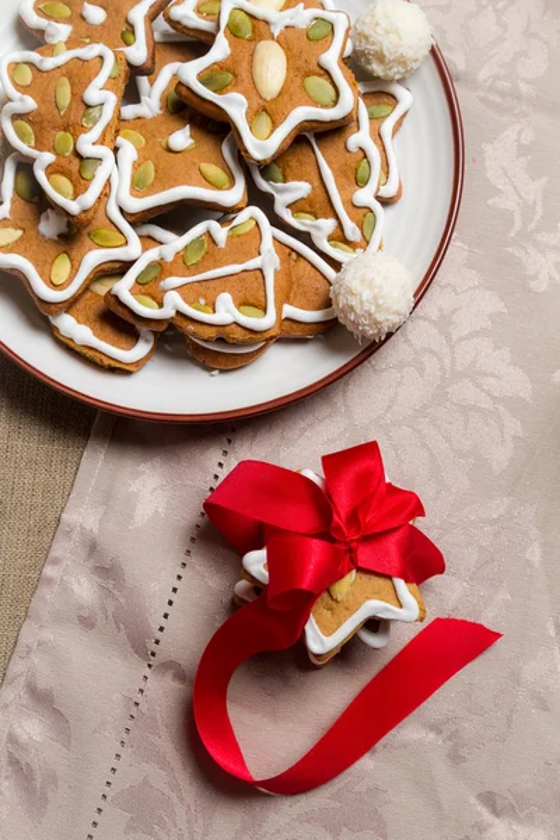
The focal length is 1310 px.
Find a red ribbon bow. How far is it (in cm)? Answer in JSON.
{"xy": [303, 577], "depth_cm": 44.2}
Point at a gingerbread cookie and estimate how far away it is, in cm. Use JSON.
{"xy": [227, 289], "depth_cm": 45.3}
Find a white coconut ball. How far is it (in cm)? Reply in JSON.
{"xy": [373, 296], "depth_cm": 44.1}
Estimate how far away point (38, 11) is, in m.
0.460
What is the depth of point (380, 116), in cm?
46.8
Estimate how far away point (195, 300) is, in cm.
45.0
